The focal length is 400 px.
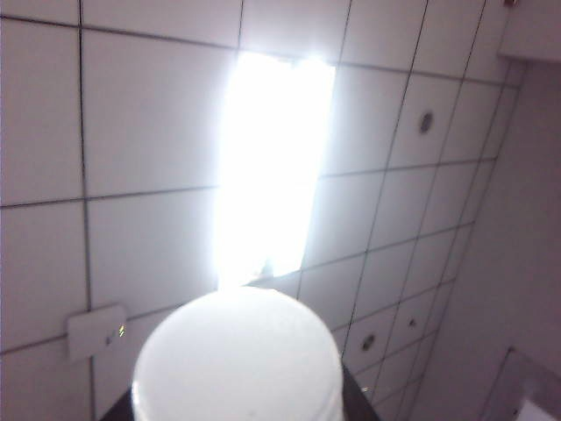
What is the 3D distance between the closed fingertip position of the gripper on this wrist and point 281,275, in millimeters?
2216

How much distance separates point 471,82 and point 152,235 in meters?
2.27

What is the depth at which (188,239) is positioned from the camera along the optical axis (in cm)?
180.2

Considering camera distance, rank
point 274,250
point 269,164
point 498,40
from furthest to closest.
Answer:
point 498,40
point 274,250
point 269,164

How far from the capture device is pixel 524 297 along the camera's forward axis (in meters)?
3.16

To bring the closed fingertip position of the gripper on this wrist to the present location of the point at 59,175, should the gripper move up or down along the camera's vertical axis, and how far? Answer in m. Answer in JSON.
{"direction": "up", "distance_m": 0.152}

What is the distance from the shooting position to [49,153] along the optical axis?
1.33 m

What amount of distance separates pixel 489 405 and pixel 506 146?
2.21 m

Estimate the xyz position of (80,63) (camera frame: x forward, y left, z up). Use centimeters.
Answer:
(129.5, 66.4, 47.0)

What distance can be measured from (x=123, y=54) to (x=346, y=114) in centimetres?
116.6

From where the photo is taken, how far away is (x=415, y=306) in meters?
3.43

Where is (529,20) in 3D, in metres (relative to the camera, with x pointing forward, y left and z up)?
(2.674, -1.633, 1.265)

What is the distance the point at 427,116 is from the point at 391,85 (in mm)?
442

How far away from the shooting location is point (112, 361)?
1815 mm

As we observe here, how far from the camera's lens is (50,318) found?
5.115 feet

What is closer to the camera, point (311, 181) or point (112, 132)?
point (112, 132)

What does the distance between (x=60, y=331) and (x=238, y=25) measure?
1403mm

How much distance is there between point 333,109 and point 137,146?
3.335 ft

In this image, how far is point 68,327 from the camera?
159.7cm

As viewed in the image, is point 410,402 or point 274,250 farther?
point 410,402

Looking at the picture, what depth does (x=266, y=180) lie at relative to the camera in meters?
1.94

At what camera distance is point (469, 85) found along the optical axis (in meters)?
2.68

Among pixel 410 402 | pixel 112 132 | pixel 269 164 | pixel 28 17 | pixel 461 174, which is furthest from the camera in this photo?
pixel 410 402

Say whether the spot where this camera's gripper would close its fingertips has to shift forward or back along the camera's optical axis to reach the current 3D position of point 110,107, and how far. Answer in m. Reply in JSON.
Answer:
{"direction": "forward", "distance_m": 1.308}

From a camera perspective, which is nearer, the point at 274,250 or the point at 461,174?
the point at 274,250

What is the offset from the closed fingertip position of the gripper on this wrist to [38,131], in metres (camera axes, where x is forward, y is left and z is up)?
(1.193, 0.788, 0.288)

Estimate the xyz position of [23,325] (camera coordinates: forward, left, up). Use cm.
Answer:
(150.7, 99.0, -44.0)
